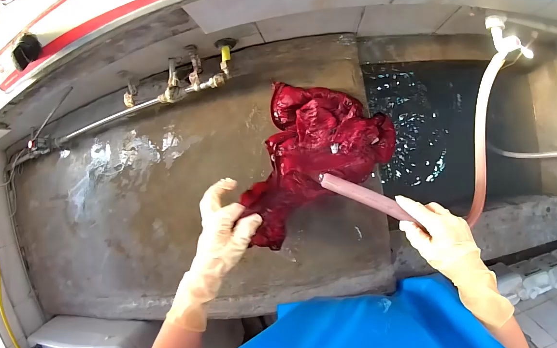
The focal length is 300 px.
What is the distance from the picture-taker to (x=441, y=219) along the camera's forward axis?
0.347 m

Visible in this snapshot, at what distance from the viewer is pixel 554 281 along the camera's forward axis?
0.938m

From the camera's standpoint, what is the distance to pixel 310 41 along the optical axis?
59.4 cm

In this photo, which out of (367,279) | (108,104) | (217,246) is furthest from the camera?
(108,104)

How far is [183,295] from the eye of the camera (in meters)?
0.389

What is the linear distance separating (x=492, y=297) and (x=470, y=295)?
0.033 metres

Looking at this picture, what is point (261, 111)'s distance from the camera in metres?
0.635

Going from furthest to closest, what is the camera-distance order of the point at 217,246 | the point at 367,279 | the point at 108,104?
the point at 108,104 > the point at 367,279 > the point at 217,246

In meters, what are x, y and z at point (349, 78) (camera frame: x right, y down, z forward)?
(0.147, -0.207, 0.602)

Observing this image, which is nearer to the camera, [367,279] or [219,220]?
[219,220]

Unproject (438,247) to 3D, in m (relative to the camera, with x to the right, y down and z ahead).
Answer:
(0.211, 0.097, 0.346)

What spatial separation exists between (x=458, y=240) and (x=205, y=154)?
0.524 m

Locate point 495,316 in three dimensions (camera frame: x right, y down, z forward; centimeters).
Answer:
(27.7, 18.6, 27.8)

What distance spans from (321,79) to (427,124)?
1.155 ft

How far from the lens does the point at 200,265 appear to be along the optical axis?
1.297 feet

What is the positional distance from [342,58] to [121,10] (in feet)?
1.468

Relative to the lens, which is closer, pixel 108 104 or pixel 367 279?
pixel 367 279

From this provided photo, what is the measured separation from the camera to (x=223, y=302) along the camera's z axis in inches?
25.13

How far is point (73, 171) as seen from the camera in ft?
2.327

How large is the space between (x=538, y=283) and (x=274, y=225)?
1429 millimetres

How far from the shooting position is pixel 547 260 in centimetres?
108.1

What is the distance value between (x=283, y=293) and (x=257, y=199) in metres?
0.293

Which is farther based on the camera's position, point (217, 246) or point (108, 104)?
point (108, 104)
